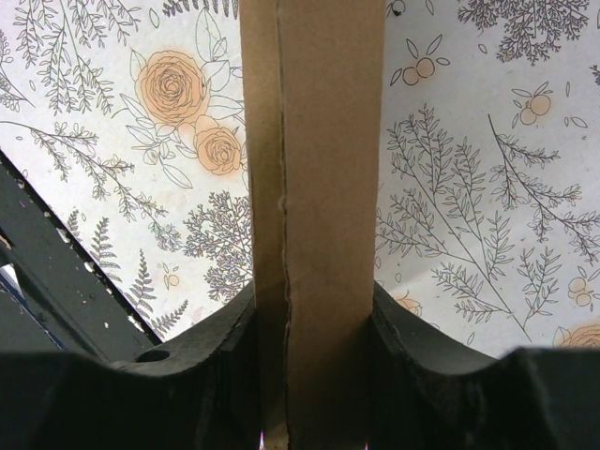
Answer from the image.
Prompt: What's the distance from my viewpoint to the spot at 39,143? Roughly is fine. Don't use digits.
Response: Ten inches.

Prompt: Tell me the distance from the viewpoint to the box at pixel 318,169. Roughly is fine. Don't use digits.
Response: Four inches.

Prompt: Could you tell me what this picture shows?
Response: A long brown cardboard-like object sits between two black gripper fingers above a pale surface printed with flowers and leafy sprigs, with something dark at the left edge.

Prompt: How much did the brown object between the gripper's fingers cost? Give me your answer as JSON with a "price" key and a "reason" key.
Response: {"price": null, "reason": "The photo shows no price, so I can't tell what it cost."}

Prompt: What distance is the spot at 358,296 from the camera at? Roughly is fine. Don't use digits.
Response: Four inches.

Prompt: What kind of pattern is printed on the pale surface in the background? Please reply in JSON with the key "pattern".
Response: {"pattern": "botanical line drawings of leafy sprigs and ferns, with orange-tinted flowers and round berries"}

